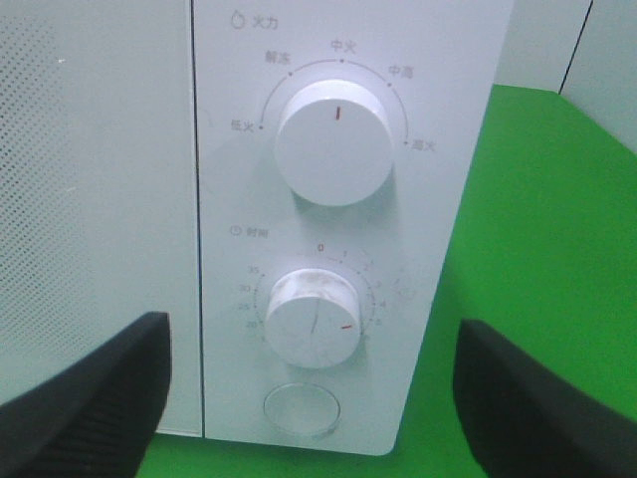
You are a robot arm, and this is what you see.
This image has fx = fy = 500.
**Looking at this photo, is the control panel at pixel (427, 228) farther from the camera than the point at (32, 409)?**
Yes.

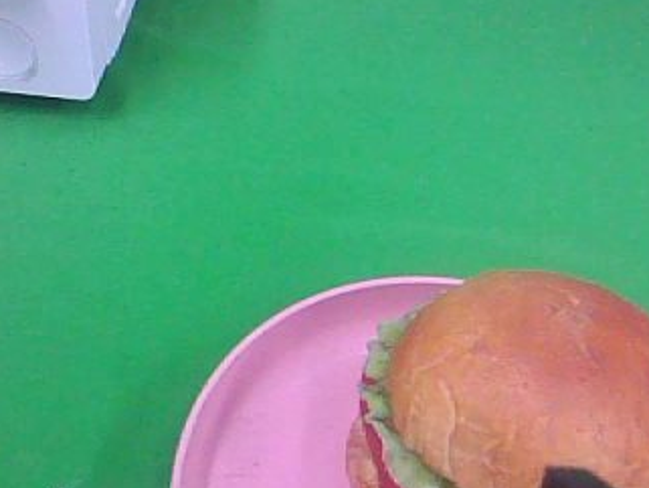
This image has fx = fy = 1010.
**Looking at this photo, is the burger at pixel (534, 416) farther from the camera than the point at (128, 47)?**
No.

